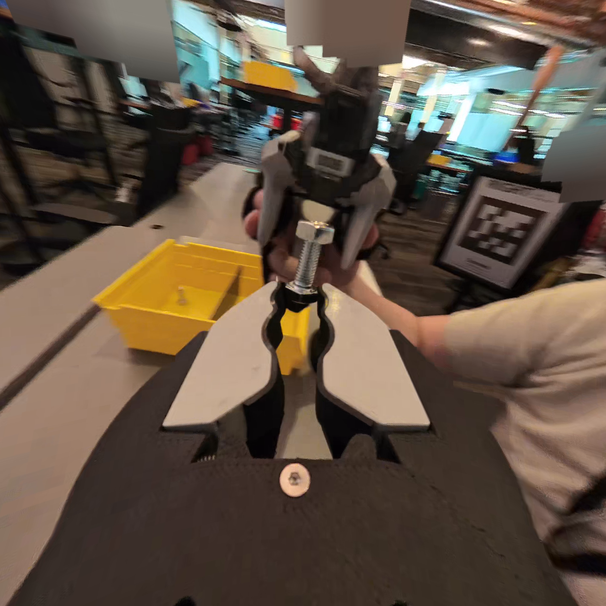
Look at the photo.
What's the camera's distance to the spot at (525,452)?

0.9 feet

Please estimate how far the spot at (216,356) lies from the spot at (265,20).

23.4 feet

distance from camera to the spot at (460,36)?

15.2 feet

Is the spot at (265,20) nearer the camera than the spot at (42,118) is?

Nope

